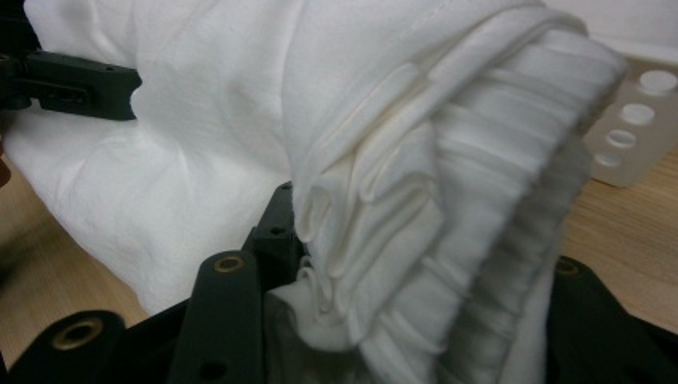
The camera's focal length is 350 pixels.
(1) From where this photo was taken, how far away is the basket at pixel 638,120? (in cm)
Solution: ~12.1 centimetres
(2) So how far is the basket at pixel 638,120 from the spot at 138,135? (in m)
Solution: ~0.199 metres
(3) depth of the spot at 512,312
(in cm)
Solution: ~6.1 centimetres
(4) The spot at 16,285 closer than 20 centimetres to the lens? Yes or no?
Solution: No
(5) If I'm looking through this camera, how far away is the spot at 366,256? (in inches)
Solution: ~2.4 inches
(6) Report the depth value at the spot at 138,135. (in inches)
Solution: ~6.1 inches
